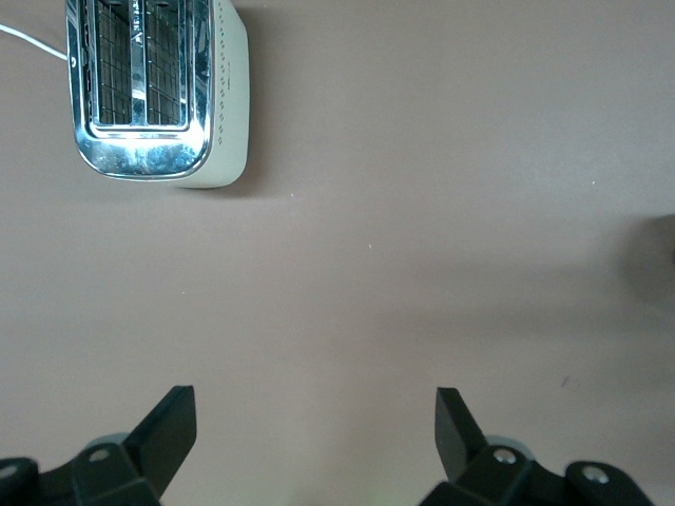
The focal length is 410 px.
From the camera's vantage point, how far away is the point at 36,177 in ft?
2.01

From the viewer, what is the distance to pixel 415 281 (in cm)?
62.0

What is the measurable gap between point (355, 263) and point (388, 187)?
0.12 metres

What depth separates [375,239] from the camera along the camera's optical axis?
2.015 feet

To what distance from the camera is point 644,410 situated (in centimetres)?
63.6

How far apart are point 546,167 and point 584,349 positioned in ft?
0.94

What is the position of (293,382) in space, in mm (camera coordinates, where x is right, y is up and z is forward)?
(-74, -196, 641)

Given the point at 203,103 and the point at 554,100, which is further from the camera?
the point at 554,100

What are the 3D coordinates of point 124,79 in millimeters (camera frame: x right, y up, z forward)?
(-247, 204, 464)

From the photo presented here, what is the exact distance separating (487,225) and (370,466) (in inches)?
16.68

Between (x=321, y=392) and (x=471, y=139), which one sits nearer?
(x=471, y=139)

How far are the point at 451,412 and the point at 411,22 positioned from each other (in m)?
0.60

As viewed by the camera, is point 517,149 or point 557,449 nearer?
point 517,149

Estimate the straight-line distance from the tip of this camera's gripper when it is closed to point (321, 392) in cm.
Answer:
50.1

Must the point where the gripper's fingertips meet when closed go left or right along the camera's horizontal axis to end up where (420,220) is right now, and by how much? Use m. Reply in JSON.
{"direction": "right", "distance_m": 0.129}

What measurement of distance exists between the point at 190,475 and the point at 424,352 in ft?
1.41

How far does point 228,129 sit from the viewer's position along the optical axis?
486 mm

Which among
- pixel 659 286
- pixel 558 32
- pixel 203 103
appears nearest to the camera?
pixel 203 103

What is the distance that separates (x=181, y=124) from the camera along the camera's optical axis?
16.89 inches

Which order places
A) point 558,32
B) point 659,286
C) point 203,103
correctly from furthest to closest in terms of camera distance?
point 659,286 → point 558,32 → point 203,103

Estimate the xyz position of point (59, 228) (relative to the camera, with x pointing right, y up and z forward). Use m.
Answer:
(-0.431, 0.045, 0.620)

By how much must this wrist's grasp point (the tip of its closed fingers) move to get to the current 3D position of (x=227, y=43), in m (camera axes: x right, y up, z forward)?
(-0.121, 0.310, 0.306)

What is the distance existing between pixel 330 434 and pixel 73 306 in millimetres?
452

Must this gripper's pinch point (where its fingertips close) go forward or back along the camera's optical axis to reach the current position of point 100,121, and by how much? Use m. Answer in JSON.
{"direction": "forward", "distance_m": 0.266}

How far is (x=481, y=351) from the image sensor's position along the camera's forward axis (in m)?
0.63

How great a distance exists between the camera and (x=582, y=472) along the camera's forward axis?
96 mm

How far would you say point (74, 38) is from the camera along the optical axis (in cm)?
41.9
